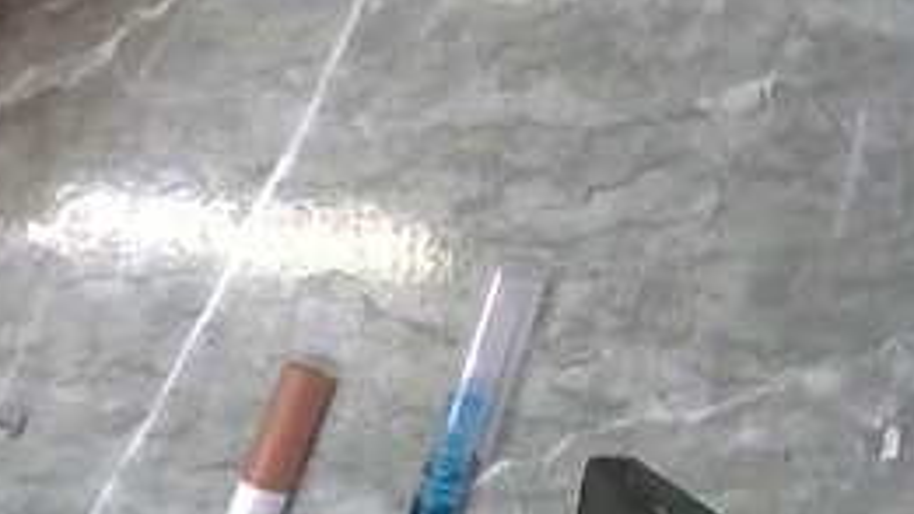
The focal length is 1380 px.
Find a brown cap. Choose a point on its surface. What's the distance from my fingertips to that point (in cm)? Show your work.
Where the fingertips would meet: pixel (256, 485), depth ≈ 14.9 cm
Brown cap: pixel (299, 400), depth ≈ 33.1 cm
Ahead = object depth - fingertip depth = 33.1 - 14.9 = 18.2 cm
Right of the fingertips ≈ 0.4 cm
Down from the fingertips ≈ 0.2 cm
Total distance = √(ahead² + right² + down²) = √(18.2² + 0.4² + 0.2²) = 18.2 cm
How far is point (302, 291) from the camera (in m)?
0.340
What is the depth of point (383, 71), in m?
0.338
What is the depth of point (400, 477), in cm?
33.0
